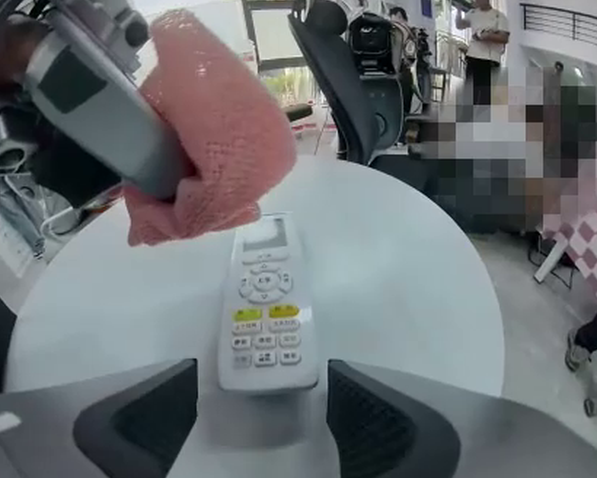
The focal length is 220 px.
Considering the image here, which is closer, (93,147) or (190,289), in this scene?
(93,147)

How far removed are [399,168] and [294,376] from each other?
0.910 m

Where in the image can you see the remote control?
[267, 302]

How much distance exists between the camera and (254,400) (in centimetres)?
9.3

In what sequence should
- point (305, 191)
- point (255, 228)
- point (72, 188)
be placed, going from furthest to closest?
point (305, 191)
point (255, 228)
point (72, 188)

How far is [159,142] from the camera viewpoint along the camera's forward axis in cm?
7.9

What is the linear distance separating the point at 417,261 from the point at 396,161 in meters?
0.879

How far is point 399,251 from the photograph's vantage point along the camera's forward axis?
172 mm

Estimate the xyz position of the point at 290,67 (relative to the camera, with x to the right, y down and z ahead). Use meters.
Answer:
(-0.041, -2.468, 2.768)

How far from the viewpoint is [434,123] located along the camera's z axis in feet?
2.832

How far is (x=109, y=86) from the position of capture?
62 millimetres

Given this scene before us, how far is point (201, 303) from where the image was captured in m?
0.138

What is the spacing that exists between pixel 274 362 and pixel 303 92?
3723mm

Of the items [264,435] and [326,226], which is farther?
[326,226]

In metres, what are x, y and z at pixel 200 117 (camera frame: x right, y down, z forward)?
(-0.039, -0.051, 0.079)

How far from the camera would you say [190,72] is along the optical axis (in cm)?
7.7

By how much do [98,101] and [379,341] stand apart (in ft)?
0.600

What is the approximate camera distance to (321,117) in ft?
9.547
